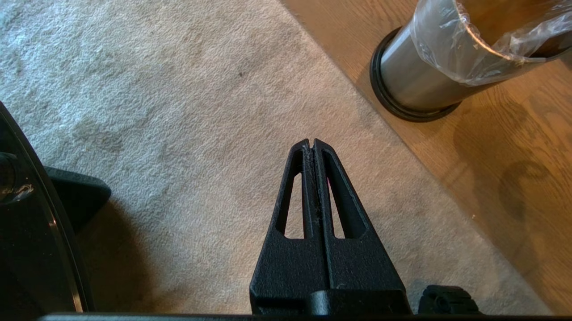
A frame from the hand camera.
Tell me how far into the scene the point at (x=384, y=51) sits, measured from the camera. (Unit: millimeters) A rough figure will do. Write numbers in words.
=> Six hundred forty-eight millimetres
I want to know how far the point at (x=158, y=173) is from the camera. (Unit: millimeters) A rough figure will do. Write numbers in words.
=> Six hundred sixty millimetres
What is the distance between the camera and the point at (x=117, y=263) in millimeters? A rough figure will do. Write numbers in words.
=> Six hundred forty-five millimetres
Find the distance between the point at (x=192, y=198) and the camera. (Unit: millimeters) A rough figure will do. Write numbers in words.
=> Six hundred fifty-eight millimetres
How far is the point at (x=471, y=121) from where the picture was taken in millimeters? A rough figure will do. Write numbers in words.
=> Six hundred eighty-six millimetres
Does the point at (x=107, y=263) fall at a range of less than 910 millimetres from the camera? Write 1 for yes and 0 for no.
=> 1
